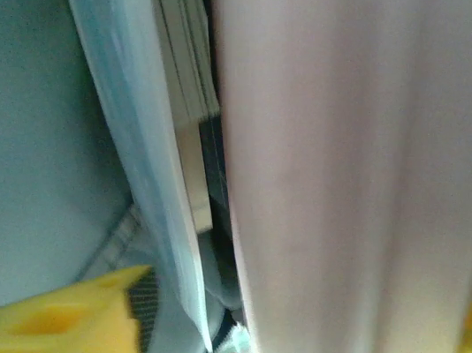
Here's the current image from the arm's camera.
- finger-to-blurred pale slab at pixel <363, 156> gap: 47mm
